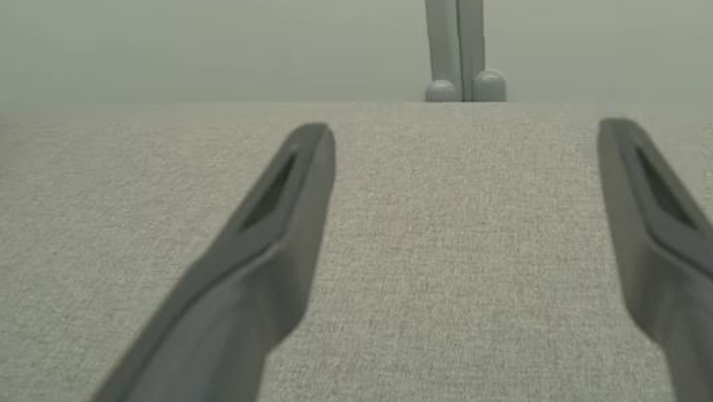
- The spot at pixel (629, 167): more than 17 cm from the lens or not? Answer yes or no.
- no
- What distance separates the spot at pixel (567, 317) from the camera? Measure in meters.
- around 0.285 m
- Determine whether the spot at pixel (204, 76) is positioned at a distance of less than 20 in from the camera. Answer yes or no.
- no
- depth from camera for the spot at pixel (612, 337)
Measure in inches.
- around 10.8 in
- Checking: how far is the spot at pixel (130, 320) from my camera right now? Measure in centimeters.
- around 32.5 cm
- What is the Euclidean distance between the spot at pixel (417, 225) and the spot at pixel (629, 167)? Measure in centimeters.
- around 26.1 cm
